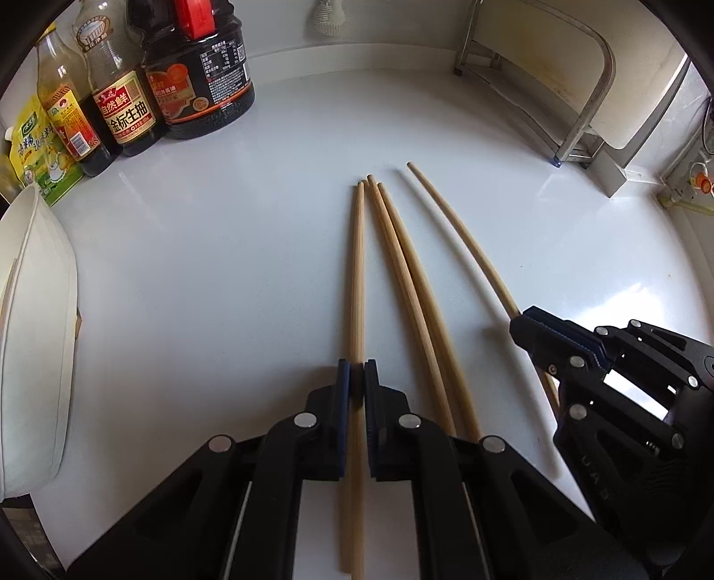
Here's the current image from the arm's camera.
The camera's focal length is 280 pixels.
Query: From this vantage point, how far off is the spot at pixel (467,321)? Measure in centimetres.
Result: Around 14.2 cm.
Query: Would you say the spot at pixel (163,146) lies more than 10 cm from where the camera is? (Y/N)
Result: Y
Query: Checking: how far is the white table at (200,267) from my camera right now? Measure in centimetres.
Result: 14.7 cm from the camera.
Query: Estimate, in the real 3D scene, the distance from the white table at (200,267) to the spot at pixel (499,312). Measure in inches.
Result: About 7.1 in.
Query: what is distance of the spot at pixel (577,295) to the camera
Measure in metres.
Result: About 0.153 m from the camera.
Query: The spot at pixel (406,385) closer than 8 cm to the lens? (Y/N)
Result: N
